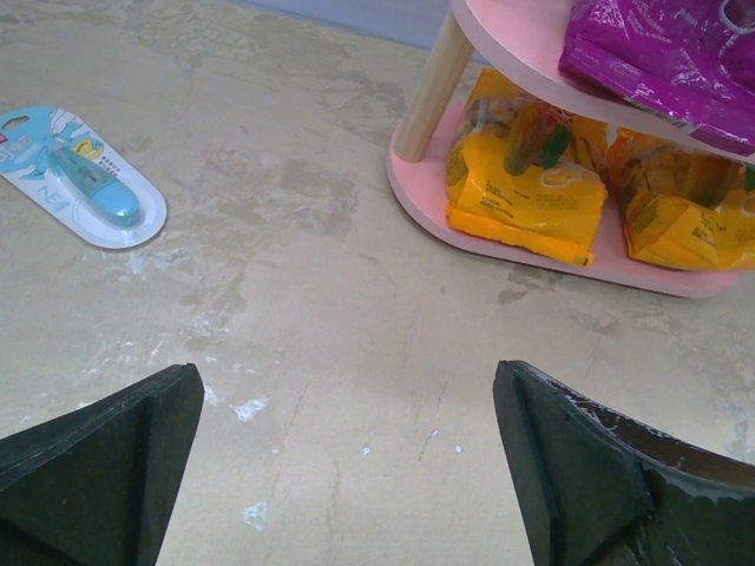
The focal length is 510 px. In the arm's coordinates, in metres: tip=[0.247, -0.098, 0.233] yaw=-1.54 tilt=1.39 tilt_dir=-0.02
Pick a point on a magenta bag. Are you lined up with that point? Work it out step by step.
Magenta bag: pixel (703, 59)
Going straight down, the gripper lands at: (280, 497)
Offset right in the picture ≈ 0.193 m
Offset up in the picture ≈ 0.199 m
Picture right, in the arm's axes = (cos(yaw), sin(yaw)) = (cos(-1.54), sin(-1.54)) = (0.031, -1.000)
Picture up, in the arm's axes = (-sin(yaw), cos(yaw)) = (1.000, 0.031)
Move = offset right × picture right + offset up × picture up = 0.193 × (0.031, -1.000) + 0.199 × (1.000, 0.031) = (0.205, -0.187) m
Goal = tip + move = (0.247, -0.098) + (0.205, -0.187) = (0.452, -0.285) m
Length of the move = √(0.205² + (-0.187)²) = 0.277 m
Lined up (within 0.02 m)? 0.277 ≥ 0.02, so no
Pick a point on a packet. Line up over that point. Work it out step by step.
Packet: pixel (525, 199)
Going straight down, the gripper lands at: (280, 497)
Offset right in the picture ≈ 0.175 m
Offset up in the picture ≈ 0.229 m
Picture right, in the arm's axes = (cos(yaw), sin(yaw)) = (cos(-1.54), sin(-1.54)) = (0.031, -1.000)
Picture up, in the arm's axes = (-sin(yaw), cos(yaw)) = (1.000, 0.031)
Move = offset right × picture right + offset up × picture up = 0.175 × (0.031, -1.000) + 0.229 × (1.000, 0.031) = (0.234, -0.168) m
Goal = tip + move = (0.247, -0.098) + (0.234, -0.168) = (0.481, -0.266) m
Length of the move = √(0.234² + (-0.168)²) = 0.288 m
Already lined up (within 0.02 m)? 0.288 ≥ 0.02, so no
